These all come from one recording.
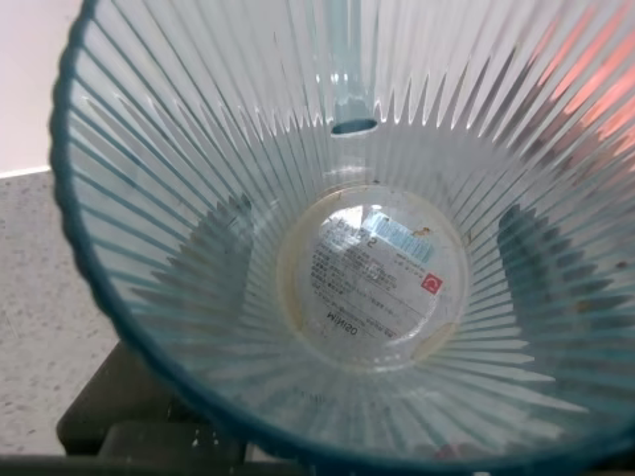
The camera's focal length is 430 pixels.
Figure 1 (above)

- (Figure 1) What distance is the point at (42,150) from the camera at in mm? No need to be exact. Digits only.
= 372
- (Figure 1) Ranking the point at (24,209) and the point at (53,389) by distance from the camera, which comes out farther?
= point at (24,209)
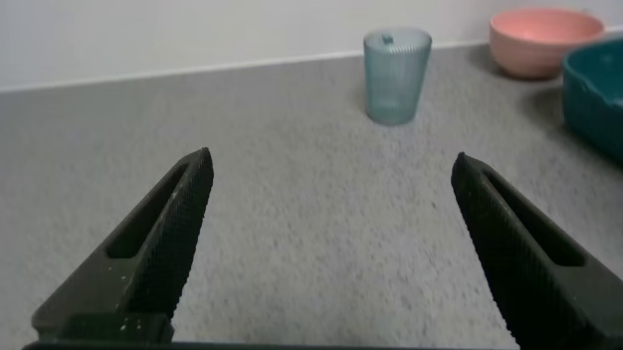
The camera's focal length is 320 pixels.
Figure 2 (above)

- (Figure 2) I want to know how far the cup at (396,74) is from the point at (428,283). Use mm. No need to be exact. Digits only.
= 246
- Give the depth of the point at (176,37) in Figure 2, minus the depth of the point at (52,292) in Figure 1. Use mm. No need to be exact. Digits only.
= 294
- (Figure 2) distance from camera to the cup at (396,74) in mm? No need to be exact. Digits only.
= 396
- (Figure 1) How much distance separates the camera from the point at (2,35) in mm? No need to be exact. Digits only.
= 293
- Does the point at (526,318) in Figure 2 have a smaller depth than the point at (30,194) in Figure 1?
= yes
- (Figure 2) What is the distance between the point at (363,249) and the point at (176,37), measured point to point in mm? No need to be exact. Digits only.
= 552
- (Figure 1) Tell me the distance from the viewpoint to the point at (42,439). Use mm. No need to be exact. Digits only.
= 270
